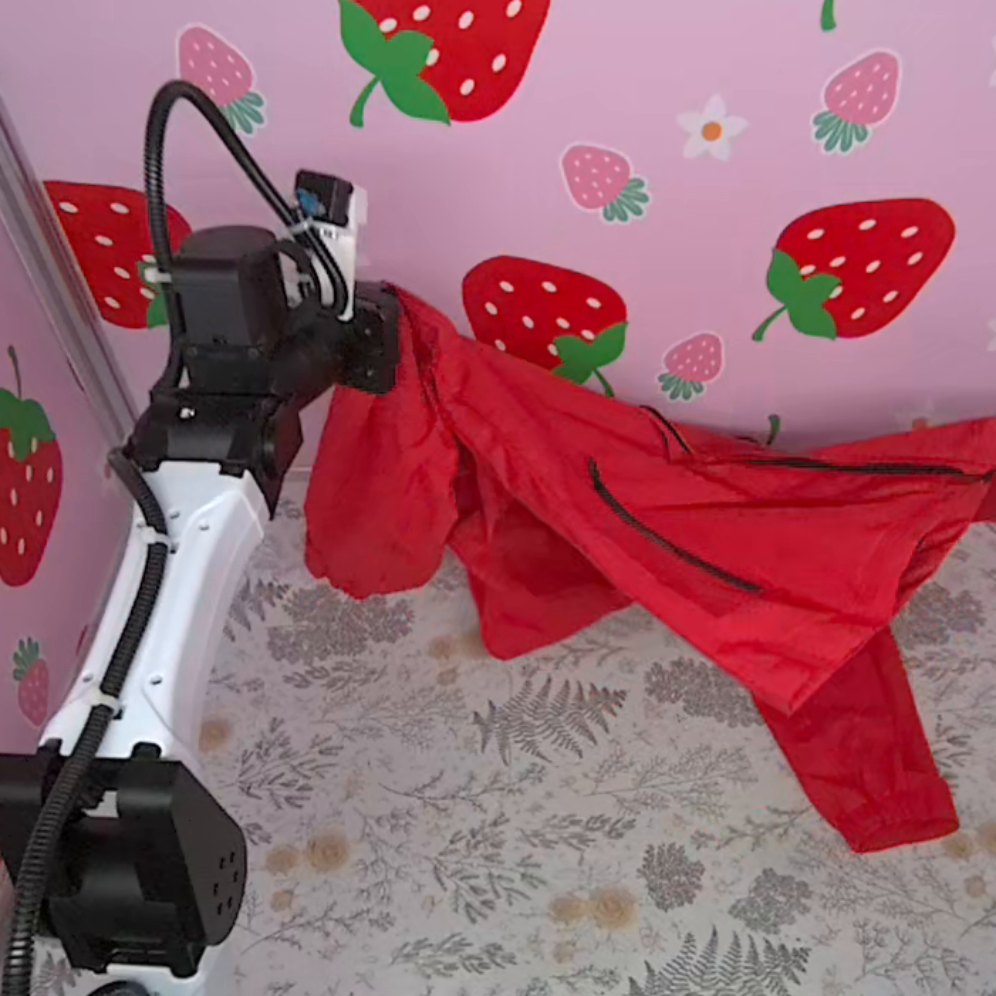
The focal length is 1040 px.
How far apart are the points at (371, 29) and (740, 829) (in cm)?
77.2
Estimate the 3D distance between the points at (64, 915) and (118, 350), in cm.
77.5
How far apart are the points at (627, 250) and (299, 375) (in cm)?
47.7
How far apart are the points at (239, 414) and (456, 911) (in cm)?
49.7
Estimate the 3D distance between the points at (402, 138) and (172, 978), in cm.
72.7
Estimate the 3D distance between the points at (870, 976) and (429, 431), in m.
0.578
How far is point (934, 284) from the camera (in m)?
1.082
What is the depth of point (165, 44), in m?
0.889
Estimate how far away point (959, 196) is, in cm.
101.8
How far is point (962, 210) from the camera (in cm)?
102.6
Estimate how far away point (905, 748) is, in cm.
96.3
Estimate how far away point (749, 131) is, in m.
0.958
